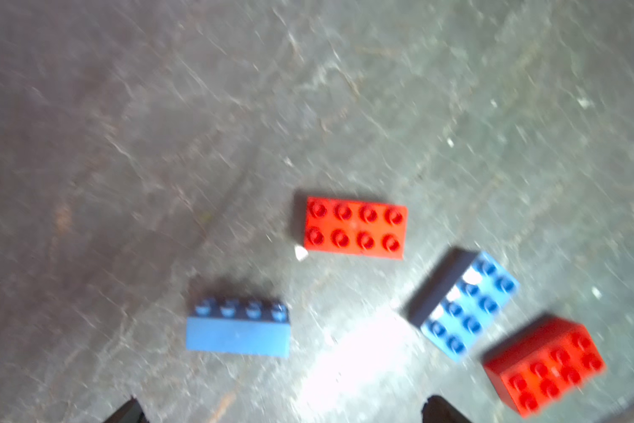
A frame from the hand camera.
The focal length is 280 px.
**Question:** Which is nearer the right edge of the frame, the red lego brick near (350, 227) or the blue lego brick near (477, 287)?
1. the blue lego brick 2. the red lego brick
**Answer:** 1

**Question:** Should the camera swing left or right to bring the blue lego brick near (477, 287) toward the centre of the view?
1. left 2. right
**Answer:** 2

